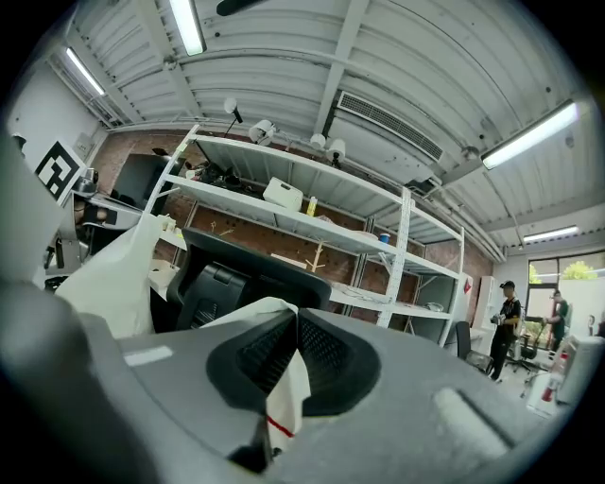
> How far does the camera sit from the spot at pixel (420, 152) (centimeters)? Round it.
113 cm.
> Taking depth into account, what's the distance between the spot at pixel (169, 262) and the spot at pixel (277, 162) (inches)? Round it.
62 in.
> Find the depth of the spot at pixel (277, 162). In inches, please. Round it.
42 in.
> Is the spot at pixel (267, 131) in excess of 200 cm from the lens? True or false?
False.
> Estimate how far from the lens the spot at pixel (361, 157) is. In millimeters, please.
1493 mm.
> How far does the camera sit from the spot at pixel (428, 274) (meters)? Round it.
1.40 m.
